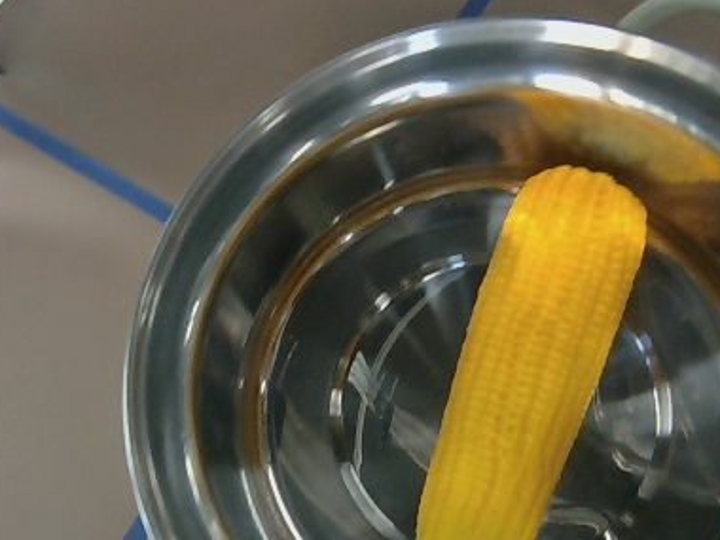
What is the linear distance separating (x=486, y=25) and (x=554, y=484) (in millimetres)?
159

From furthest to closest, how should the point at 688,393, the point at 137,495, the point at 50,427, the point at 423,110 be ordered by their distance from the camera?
the point at 50,427 > the point at 688,393 > the point at 423,110 > the point at 137,495

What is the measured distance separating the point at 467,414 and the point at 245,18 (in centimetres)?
26.3

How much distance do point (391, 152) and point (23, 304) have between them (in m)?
0.222

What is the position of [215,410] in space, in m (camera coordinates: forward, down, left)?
(0.312, 0.051, 0.052)

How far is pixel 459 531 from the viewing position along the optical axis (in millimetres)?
298

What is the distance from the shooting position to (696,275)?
33.3 centimetres

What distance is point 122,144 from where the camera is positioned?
0.458 meters

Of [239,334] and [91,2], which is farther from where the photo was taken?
[91,2]

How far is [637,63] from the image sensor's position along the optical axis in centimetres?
29.0

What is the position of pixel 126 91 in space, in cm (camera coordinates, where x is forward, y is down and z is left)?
(46.7, -9.5, 12.4)

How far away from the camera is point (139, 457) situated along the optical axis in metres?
0.274

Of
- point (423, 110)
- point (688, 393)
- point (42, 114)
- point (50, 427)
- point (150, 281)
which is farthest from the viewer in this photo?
point (42, 114)

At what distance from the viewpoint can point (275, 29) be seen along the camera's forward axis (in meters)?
0.465

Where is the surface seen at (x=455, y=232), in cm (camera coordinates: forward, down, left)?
(36.3, -1.5, -3.9)

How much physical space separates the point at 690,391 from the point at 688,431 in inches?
0.59

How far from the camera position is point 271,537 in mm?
317

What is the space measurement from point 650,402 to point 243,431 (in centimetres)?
15.6

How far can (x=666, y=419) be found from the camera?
1.101 feet

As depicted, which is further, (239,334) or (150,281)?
(239,334)

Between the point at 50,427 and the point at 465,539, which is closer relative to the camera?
the point at 465,539

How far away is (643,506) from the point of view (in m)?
0.330

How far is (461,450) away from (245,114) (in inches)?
8.92
